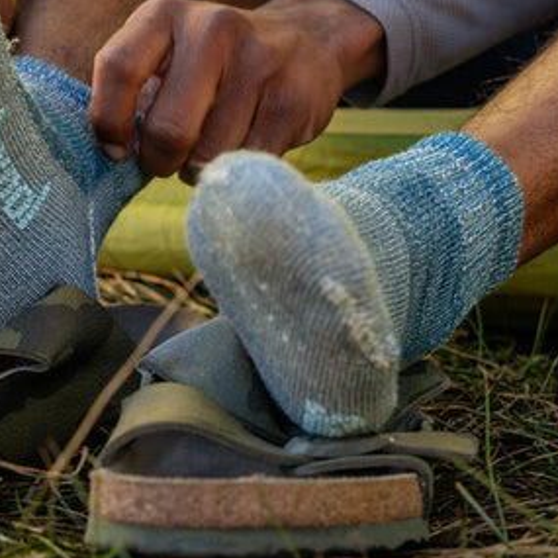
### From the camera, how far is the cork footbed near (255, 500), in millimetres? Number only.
606

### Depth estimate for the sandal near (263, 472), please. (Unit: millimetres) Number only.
618

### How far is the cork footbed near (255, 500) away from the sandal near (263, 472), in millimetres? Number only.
15

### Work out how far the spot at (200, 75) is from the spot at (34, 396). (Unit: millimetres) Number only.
160

